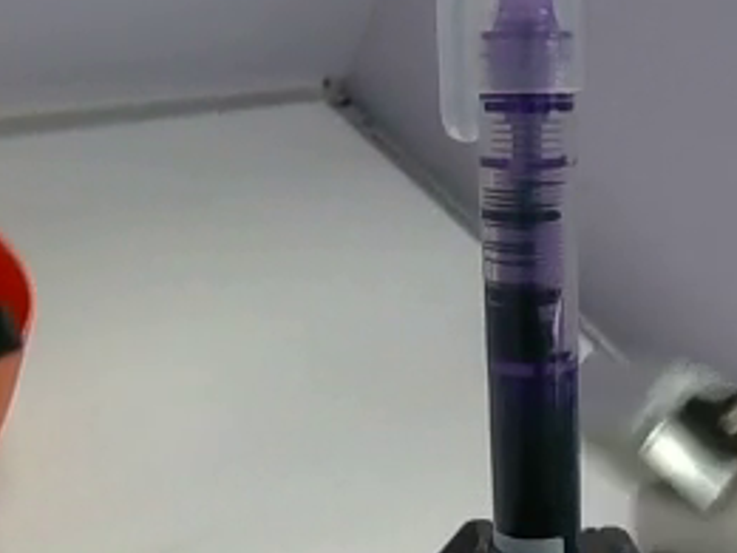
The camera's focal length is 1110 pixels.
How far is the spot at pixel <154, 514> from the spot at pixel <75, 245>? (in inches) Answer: 8.3
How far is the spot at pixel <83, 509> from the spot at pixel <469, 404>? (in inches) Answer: 10.7
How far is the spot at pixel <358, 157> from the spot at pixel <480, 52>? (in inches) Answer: 33.0
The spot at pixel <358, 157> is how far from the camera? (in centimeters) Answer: 94.0
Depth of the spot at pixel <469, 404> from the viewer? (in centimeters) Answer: 74.5
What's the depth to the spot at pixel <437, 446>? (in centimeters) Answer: 70.0
